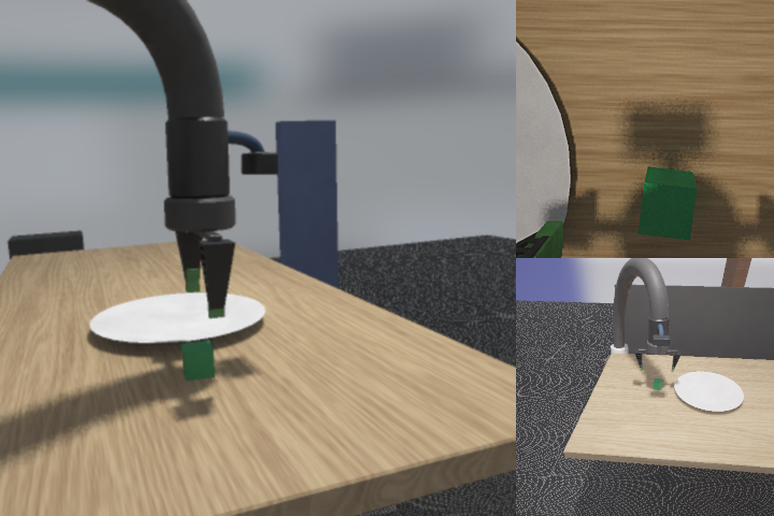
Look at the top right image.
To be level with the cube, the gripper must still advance 0.049 m.
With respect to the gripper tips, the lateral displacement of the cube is 0.006 m to the left.
